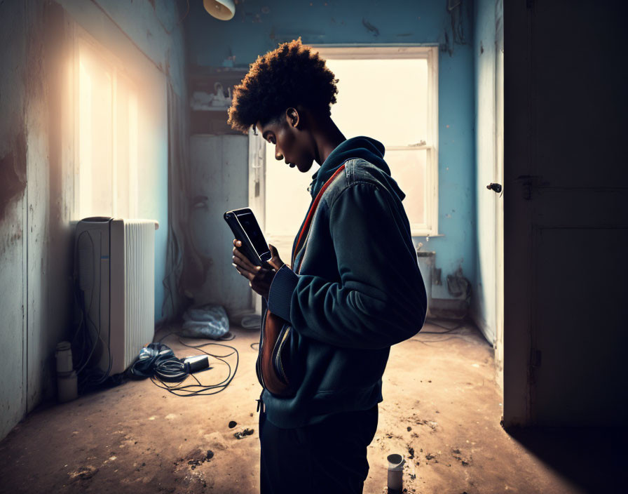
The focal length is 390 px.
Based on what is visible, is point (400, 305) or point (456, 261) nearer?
point (400, 305)

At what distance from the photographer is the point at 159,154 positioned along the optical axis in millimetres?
3424

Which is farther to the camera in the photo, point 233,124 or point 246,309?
point 246,309

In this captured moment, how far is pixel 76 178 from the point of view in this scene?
2.25 meters

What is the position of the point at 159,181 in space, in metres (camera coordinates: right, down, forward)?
(-1.34, -0.57, 3.43)

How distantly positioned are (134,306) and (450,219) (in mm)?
2902

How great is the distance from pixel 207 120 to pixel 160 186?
0.91 metres

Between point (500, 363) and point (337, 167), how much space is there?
6.73 feet

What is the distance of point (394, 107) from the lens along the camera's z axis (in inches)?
154

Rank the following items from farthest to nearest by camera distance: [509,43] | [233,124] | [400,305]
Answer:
[509,43] → [233,124] → [400,305]

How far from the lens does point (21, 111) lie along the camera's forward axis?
1804 millimetres

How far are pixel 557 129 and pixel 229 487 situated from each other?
2059 millimetres

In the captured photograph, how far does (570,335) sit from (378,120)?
8.95ft

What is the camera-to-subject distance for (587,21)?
70.9 inches

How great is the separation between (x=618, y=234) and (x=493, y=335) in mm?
1472

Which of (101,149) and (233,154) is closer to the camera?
(101,149)

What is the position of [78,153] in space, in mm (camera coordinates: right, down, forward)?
(-1353, -537, 2264)

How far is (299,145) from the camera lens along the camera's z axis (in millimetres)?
866

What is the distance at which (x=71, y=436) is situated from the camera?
178cm

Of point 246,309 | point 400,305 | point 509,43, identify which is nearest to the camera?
point 400,305

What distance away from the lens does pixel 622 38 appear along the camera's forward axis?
180 cm

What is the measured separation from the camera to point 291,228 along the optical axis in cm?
400

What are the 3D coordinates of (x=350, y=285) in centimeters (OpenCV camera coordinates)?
(6, 6, 62)
